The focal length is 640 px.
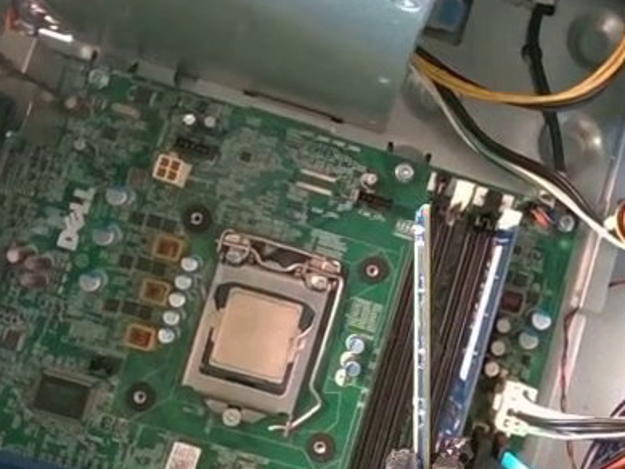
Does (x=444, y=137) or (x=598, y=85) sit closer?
(x=598, y=85)

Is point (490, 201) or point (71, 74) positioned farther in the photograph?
point (71, 74)

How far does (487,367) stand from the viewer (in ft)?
0.823

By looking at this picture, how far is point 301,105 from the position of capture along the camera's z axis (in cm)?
27.2

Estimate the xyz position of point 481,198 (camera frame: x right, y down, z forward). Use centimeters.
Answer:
(7.1, -1.5, 26.1)

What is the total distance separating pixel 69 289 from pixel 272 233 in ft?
0.276

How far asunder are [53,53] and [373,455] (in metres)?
0.206

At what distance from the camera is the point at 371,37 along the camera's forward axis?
0.169 metres

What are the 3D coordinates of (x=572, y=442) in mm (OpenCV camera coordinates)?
(112, 90, 264)

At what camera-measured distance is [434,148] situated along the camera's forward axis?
0.912 feet

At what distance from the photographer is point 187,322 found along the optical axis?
26.6 cm

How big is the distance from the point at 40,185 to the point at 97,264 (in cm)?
4.0

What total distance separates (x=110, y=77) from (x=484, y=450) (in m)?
0.213

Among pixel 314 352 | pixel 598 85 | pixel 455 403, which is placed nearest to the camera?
pixel 598 85

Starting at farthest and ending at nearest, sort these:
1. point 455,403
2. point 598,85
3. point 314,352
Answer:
point 314,352 > point 455,403 > point 598,85

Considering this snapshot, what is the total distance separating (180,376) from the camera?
266 millimetres

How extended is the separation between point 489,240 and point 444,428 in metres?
0.077

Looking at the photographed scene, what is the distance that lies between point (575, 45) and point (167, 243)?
20.0cm

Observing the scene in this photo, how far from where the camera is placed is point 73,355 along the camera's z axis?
0.879ft

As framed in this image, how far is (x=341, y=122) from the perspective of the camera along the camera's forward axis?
0.914 feet

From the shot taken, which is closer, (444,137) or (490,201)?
(490,201)

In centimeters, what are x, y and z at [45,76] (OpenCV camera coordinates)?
(-10.4, -6.2, 26.1)

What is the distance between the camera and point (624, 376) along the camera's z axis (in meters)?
0.276
